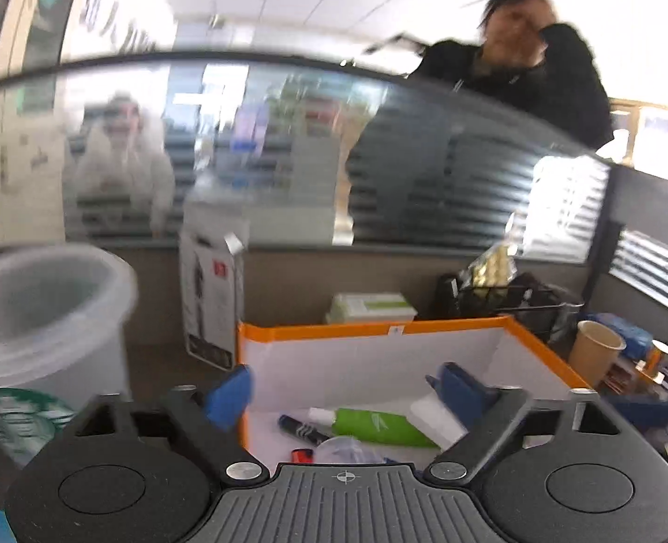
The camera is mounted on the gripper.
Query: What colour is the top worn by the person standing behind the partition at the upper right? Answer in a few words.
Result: Black
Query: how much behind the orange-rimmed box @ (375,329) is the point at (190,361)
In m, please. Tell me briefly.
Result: 0.068 metres.
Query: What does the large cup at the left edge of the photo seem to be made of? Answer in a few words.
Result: Translucent plastic
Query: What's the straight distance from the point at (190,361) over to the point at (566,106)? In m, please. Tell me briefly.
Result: Somewhere around 0.675 metres.
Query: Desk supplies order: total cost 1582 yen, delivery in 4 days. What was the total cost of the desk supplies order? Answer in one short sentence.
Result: The total cost was 1582 yen.
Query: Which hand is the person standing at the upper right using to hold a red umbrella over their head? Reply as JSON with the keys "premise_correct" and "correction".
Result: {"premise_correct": false, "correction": "No red umbrella is visible; the person has a hand raised to their face."}
